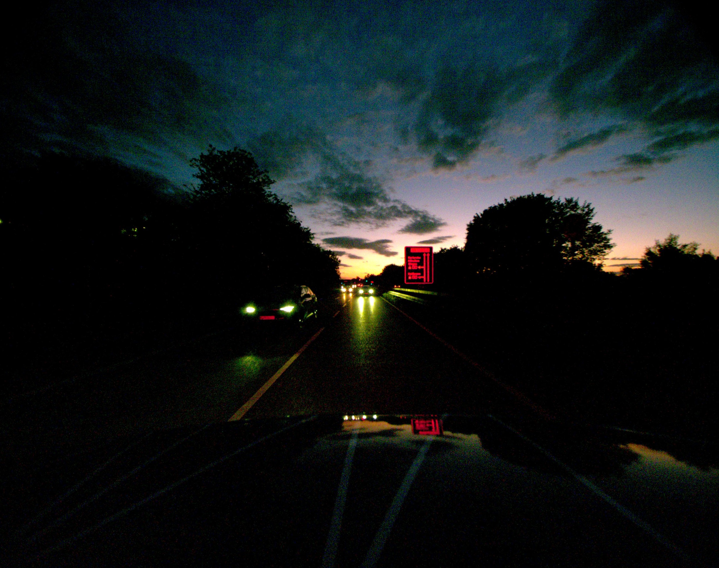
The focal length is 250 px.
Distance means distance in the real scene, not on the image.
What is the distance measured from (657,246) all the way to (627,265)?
65073 millimetres

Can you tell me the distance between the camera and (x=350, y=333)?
8.74 metres

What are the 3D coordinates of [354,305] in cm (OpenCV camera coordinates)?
(-50, 147, 2001)

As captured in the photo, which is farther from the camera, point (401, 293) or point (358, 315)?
point (401, 293)

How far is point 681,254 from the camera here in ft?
74.8

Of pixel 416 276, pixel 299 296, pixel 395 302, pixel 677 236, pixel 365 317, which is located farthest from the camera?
pixel 677 236

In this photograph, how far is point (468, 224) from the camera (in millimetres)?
36077

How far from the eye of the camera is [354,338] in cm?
792

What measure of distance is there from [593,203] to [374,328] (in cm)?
2847

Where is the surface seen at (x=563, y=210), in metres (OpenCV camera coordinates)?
(21.12, -7.92, 26.37)

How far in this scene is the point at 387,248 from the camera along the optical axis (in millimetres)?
22240

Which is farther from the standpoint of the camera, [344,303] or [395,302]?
[344,303]

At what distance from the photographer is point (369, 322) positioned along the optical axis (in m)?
11.3

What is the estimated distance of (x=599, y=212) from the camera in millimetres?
24817

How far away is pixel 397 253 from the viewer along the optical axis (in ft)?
72.8

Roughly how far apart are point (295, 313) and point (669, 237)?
3726 cm

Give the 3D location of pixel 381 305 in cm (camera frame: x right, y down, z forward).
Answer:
(156, 142, 1938)

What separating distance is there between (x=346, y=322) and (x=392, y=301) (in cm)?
1075

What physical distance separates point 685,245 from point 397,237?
28702 millimetres

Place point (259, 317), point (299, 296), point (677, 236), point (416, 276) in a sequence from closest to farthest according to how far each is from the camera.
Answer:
1. point (259, 317)
2. point (299, 296)
3. point (416, 276)
4. point (677, 236)

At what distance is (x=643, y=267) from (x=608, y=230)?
7.04 m

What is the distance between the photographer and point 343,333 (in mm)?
8754

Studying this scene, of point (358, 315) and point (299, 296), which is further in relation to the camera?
point (358, 315)
